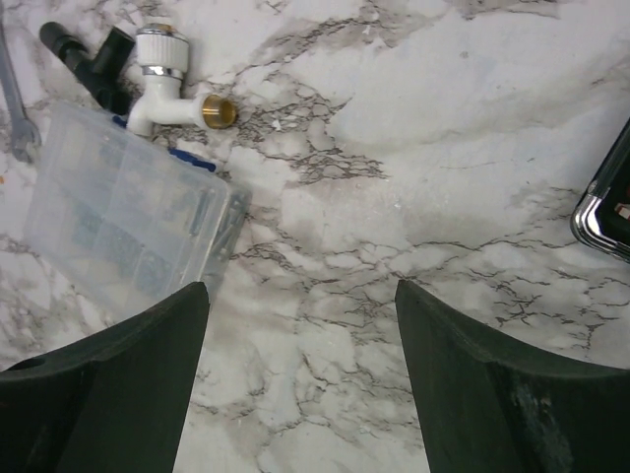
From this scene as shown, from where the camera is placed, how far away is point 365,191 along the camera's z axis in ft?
0.81

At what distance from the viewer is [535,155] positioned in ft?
0.67

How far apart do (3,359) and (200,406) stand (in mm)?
314

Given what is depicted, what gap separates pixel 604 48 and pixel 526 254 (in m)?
0.11

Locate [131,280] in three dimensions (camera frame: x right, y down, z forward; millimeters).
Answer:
(-139, 31, 286)

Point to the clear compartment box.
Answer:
(129, 211)

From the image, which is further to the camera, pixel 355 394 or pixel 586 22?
pixel 355 394

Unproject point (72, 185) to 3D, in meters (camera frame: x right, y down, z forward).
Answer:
(-0.205, -0.044, 0.320)

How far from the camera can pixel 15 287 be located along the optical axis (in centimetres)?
44.3

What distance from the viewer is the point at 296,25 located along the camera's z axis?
0.27 metres

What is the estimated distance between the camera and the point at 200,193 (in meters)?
0.26

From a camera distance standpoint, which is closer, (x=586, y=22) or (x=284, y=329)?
(x=586, y=22)

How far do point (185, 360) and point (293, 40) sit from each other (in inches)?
9.22

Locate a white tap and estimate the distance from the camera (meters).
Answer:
(168, 69), 0.298 meters

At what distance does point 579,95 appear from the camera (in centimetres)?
19.5

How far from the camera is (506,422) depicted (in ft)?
0.21

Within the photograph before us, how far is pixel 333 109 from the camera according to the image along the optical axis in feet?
0.85

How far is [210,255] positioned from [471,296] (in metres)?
0.17

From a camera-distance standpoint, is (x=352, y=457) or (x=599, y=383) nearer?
(x=599, y=383)
